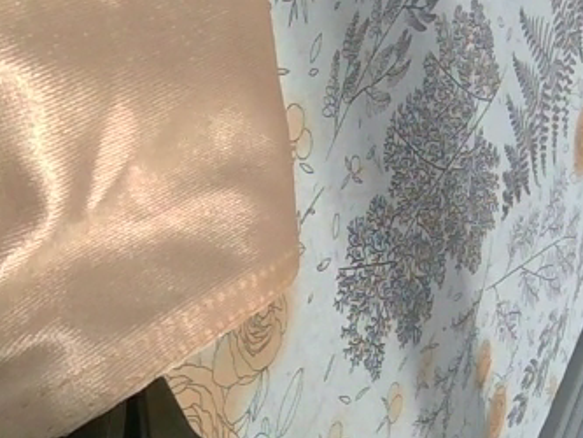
- What depth would a depth sensor at the camera report for pixel <83, 0>, in cm?
- approx. 10.9 centimeters
- If I'm looking through this camera, how far away is pixel <349, 251>, in cm?
- approx. 23.3 centimeters
- Which is further into the scene, pixel <461, 165> or pixel <142, 193>?
- pixel <461, 165>
- Find the depth of pixel <293, 233>. Give it in cm.
- approx. 14.4 centimeters
- How far does the camera sit from pixel <130, 344>, in cm?
- approx. 11.1 centimeters
- Depth to pixel <126, 39>, please. Give it in cm.
- approx. 11.5 centimeters
- Give an estimate of the distance between pixel <142, 193> and pixel <130, 344>. Give it in cm.
- approx. 2.4 centimeters
